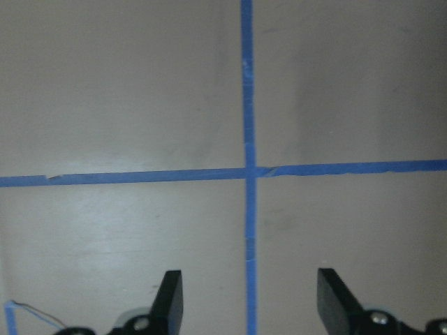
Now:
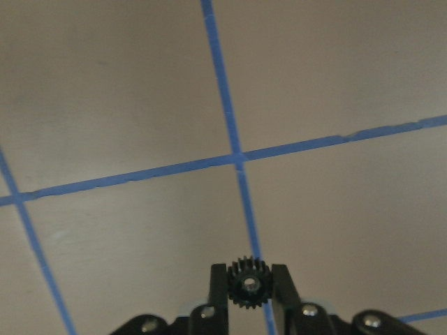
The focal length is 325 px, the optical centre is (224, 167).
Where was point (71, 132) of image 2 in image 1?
[338, 104]
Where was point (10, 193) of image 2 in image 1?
[242, 165]
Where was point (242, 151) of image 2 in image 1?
out of view
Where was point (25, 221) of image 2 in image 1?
[249, 201]
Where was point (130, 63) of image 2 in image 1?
[430, 35]
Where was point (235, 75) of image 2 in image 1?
out of view
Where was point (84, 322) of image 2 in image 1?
out of view
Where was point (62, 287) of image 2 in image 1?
[264, 289]
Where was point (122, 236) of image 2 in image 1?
[356, 236]
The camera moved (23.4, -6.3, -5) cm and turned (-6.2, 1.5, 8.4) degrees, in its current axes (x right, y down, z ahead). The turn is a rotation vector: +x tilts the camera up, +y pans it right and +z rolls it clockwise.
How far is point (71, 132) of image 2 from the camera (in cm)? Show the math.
Match in image 1: (338, 104)
Lens distortion: small
Without the rotation = (338, 104) rotated by (6.2, -1.5, -8.4) degrees = (319, 51)
Disparity in x = 319 − 71 = 248 px
Pixels from centre = 319 − 224 = 95 px
Depth = (focal length × move right − pixels from centre × move ahead) ÷ disparity = (325 × 23.4 − 95 × (-5)) ÷ 248 = (7605 − (-475)) ÷ 248 = 8080 ÷ 248 = 32.6 cm
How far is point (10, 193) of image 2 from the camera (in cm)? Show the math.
Match in image 1: (242, 165)
Lens distortion: small
Without the rotation = (242, 165) rotated by (6.2, -1.5, -8.4) degrees = (231, 128)
Disparity in x = 231 − 10 = 221 px
Pixels from centre = 231 − 224 = 7 px
Depth = (focal length × move right − pixels from centre × move ahead) ÷ disparity = (325 × 23.4 − 7 × (-5)) ÷ 221 = (7605 − (-35)) ÷ 221 = 7640 ÷ 221 = 34.6 cm
